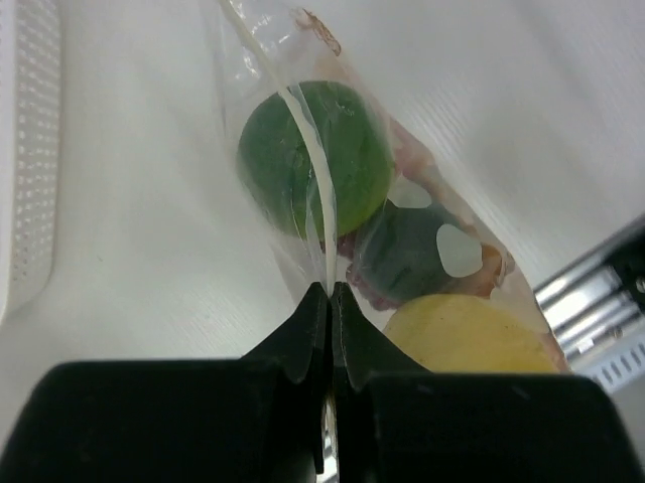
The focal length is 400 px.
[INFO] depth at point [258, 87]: 34.8 centimetres
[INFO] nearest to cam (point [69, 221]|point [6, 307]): point [6, 307]
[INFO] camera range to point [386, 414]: 3.2 centimetres
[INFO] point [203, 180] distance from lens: 36.4 centimetres
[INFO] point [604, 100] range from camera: 34.6 centimetres
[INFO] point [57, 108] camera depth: 34.5 centimetres
